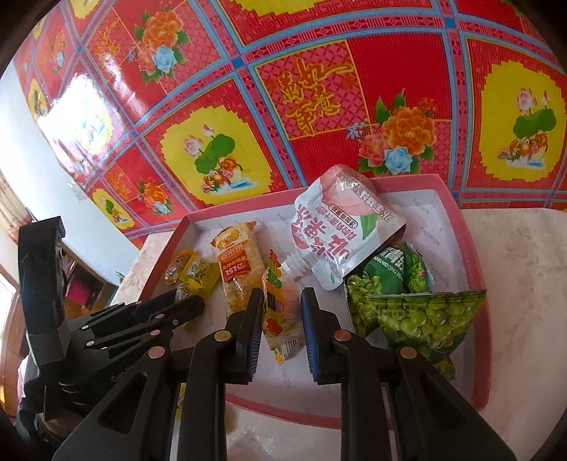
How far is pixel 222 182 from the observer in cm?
21.1

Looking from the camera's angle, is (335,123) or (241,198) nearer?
(335,123)

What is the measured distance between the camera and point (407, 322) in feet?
0.261

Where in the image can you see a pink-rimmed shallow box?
[472, 256]

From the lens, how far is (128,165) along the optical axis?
0.215 meters

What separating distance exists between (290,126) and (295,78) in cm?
3.9

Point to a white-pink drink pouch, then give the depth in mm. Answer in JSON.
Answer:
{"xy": [340, 219], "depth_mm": 146}

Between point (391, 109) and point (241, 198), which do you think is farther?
point (241, 198)

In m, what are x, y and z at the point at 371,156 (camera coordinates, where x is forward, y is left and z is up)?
(0.151, -0.067, 0.063)

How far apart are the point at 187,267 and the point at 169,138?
0.133m

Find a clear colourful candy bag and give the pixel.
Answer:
(280, 319)

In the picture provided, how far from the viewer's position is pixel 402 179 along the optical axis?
15.5cm

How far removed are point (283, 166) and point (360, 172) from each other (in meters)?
0.066

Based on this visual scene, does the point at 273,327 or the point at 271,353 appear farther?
the point at 271,353

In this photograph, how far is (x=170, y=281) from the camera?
0.684 ft

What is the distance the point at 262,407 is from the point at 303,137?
182 millimetres

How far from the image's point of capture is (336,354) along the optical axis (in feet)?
0.230

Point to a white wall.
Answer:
[21,155]

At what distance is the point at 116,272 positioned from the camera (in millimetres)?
859

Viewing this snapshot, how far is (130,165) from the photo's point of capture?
215mm

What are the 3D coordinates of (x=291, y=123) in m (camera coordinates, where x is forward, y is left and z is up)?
(0.147, -0.005, 0.085)
